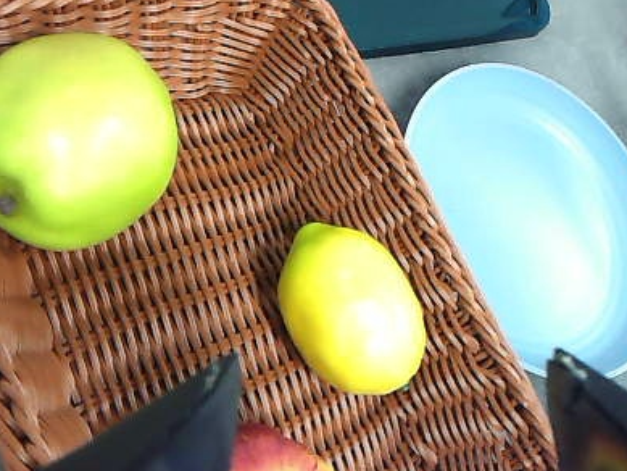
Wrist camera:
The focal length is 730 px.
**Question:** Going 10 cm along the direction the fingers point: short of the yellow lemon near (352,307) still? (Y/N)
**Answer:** Y

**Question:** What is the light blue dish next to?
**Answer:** The wicker basket

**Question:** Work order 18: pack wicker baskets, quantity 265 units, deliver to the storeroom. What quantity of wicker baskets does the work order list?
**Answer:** 265 units

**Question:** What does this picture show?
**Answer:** A brown wicker basket holds a lemon, a green apple and a partly visible reddish object, with a light blue dish beside it and dark gripper tips at the bottom edge.

